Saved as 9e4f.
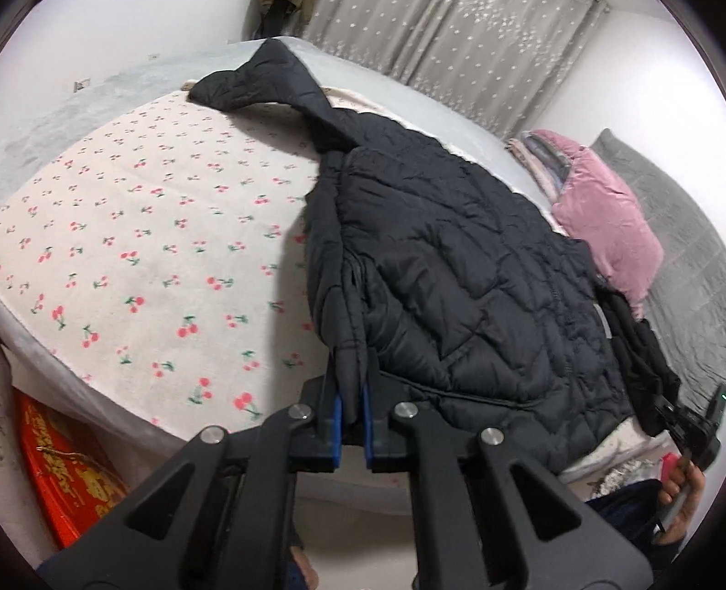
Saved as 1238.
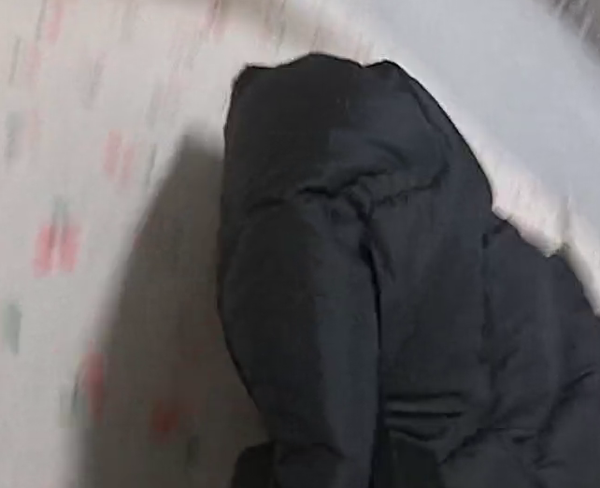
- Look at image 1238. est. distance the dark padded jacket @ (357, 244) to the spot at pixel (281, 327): 2.9 centimeters.
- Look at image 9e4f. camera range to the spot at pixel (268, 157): 31.3 centimeters.
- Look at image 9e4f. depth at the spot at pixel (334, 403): 8.8 centimeters.
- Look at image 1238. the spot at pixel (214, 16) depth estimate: 24.8 centimeters.
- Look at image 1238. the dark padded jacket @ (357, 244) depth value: 12.9 centimeters.
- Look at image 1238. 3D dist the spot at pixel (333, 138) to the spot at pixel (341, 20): 21.8 centimeters.
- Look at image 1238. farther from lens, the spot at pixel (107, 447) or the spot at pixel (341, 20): The spot at pixel (341, 20).
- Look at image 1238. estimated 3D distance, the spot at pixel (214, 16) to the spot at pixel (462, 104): 22.1 centimeters.
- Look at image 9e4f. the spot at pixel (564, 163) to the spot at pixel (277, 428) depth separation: 85.0 centimeters.
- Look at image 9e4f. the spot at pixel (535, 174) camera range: 112.8 centimeters.
